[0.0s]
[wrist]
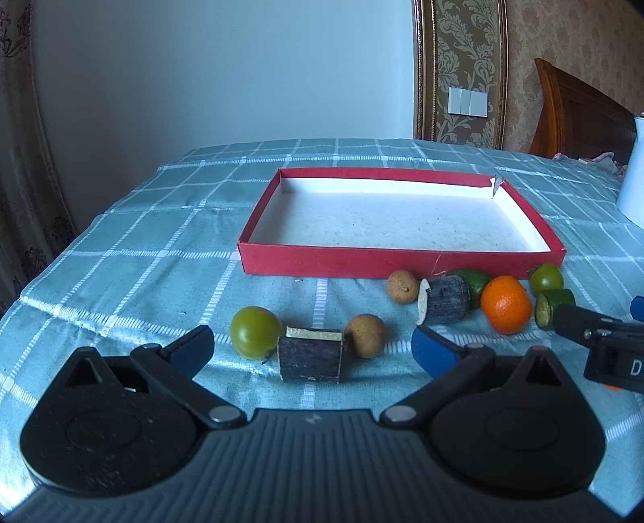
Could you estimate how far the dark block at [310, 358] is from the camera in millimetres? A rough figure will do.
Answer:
156 mm
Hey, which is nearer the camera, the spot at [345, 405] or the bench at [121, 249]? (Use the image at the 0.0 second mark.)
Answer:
The spot at [345, 405]
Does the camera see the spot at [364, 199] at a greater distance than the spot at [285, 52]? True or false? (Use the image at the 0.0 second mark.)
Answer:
False
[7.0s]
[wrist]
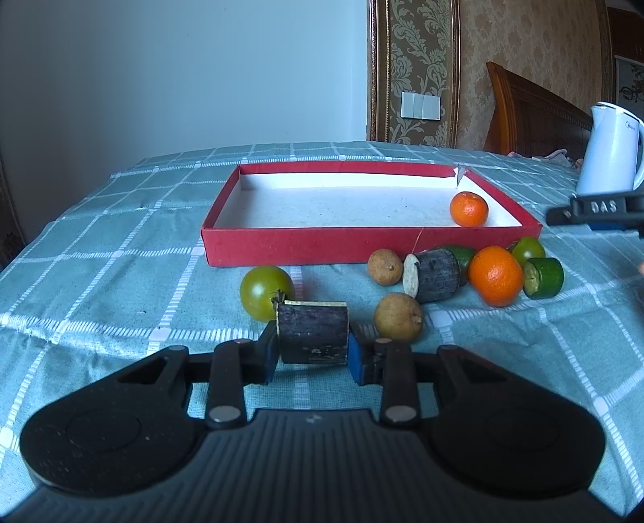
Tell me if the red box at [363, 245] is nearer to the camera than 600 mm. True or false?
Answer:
True
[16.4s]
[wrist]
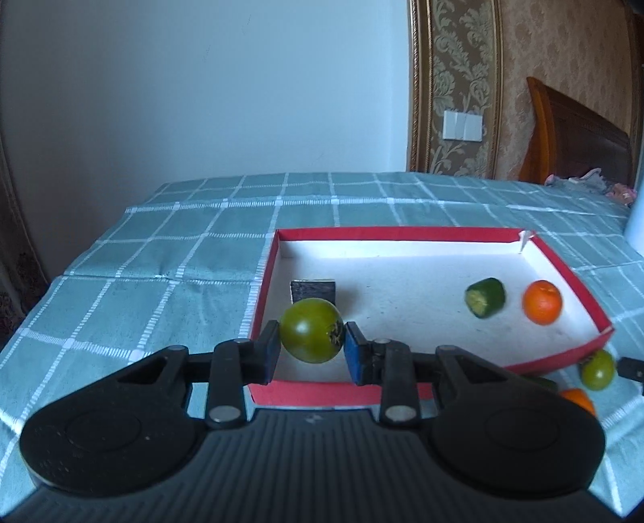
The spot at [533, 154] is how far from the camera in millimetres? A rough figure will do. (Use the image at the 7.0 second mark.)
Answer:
1107 mm
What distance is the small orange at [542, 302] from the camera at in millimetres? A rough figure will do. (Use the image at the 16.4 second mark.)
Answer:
213 mm
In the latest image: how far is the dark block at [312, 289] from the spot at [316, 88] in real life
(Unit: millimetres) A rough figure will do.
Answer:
691 mm
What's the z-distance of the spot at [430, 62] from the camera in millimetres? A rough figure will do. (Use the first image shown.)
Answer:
726 mm
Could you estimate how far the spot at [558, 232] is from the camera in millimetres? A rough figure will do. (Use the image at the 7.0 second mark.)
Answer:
298 mm
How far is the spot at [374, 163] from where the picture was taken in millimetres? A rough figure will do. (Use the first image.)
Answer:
520 mm
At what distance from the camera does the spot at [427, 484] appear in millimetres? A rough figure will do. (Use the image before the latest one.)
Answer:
39 mm
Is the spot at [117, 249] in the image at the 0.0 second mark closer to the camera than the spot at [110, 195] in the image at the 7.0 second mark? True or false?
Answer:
True
